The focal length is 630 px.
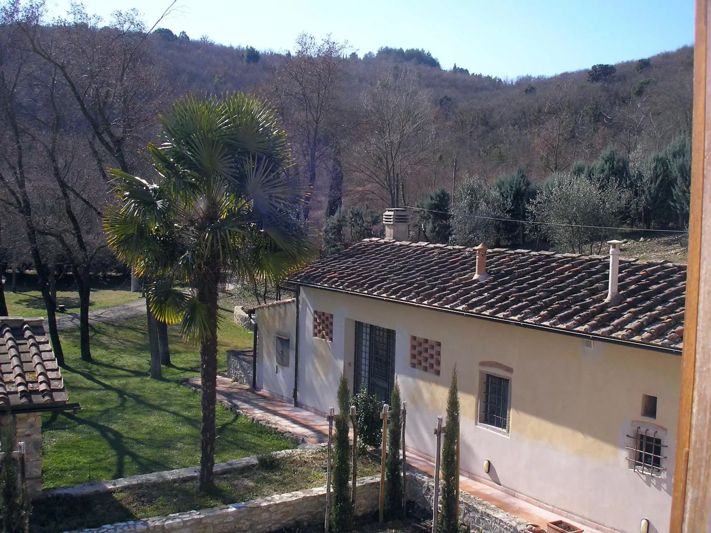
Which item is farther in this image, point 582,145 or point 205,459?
point 582,145

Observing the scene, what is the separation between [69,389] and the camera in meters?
16.5

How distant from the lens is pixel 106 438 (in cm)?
1241

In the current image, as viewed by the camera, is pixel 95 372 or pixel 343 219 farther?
pixel 343 219

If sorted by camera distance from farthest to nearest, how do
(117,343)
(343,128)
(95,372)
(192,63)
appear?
(192,63) → (343,128) → (117,343) → (95,372)

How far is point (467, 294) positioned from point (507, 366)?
142 cm

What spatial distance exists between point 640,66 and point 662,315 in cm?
5451

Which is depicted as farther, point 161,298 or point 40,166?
point 40,166

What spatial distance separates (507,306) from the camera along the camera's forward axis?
977 centimetres

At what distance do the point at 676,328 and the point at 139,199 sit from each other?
7.20 meters

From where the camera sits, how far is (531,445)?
9547 millimetres

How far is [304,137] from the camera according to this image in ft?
106

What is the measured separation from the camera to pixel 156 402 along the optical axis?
15.3 metres

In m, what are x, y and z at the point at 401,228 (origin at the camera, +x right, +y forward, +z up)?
(1.23, 17.00, 1.02)

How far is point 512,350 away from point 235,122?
212 inches

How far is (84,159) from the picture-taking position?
20.4m

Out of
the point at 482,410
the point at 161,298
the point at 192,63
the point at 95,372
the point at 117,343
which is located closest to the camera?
the point at 161,298

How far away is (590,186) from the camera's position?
2369cm

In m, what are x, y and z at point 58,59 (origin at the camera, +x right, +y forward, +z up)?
(-8.33, 17.77, 5.79)

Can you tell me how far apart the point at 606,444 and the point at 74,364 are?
16.5 meters

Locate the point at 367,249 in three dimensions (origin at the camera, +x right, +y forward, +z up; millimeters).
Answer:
(305, 15789, 412)

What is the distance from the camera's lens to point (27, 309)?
27.6 m

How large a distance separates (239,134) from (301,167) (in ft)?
69.6
